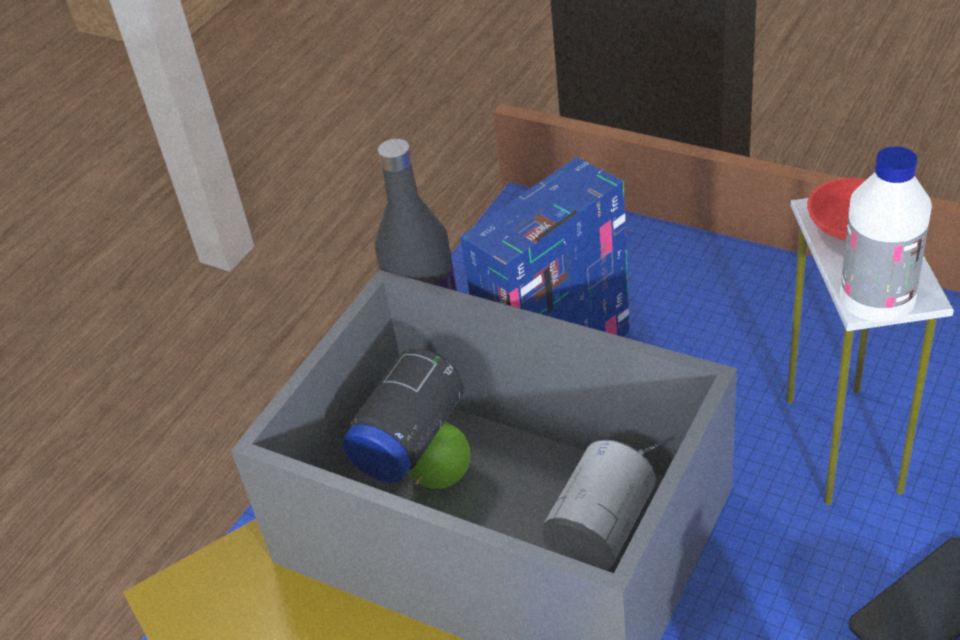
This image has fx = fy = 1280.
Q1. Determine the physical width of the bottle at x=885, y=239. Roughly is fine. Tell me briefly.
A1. The true width of the bottle at x=885, y=239 is 60 millimetres.

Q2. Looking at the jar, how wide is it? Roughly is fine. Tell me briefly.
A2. To fit around the jar, the fingers should spread 70 millimetres.

